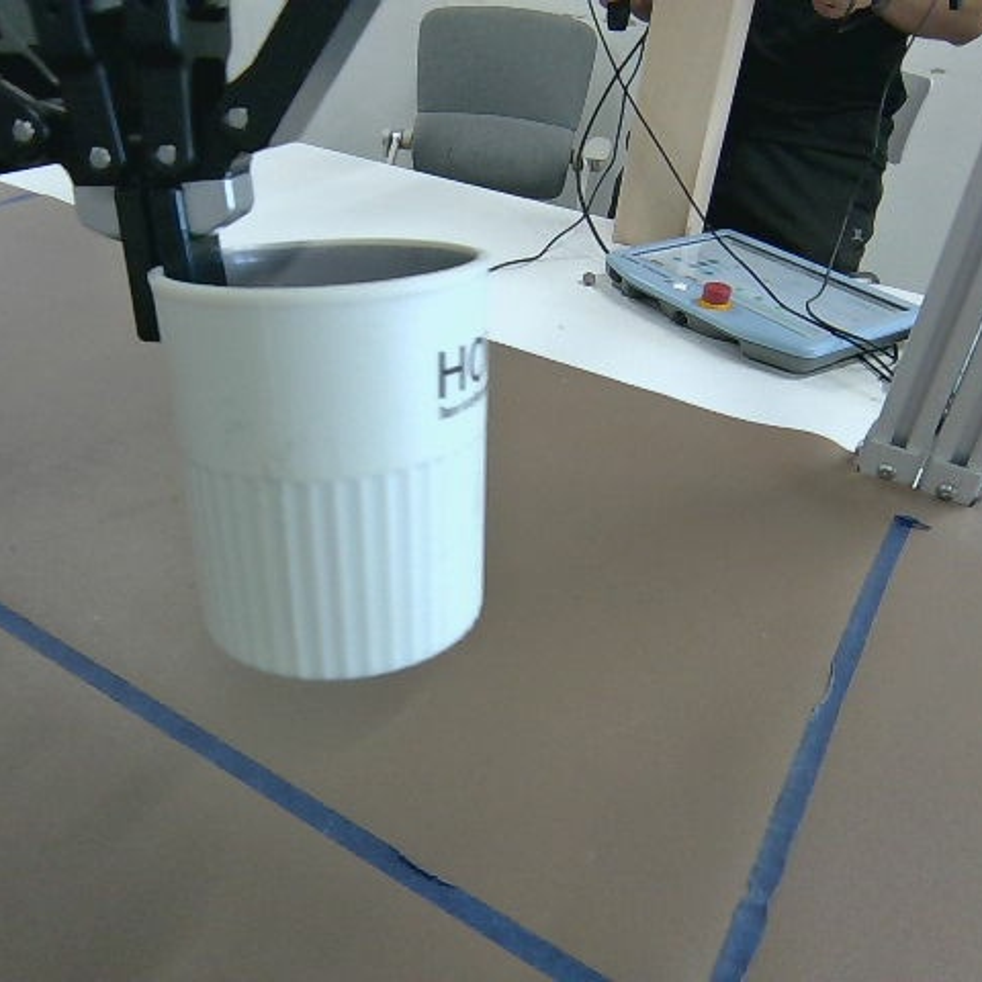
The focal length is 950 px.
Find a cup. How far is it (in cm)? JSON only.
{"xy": [332, 369], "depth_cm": 22.0}
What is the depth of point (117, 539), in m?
0.466
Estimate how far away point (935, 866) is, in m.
0.336
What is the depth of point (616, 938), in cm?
30.4
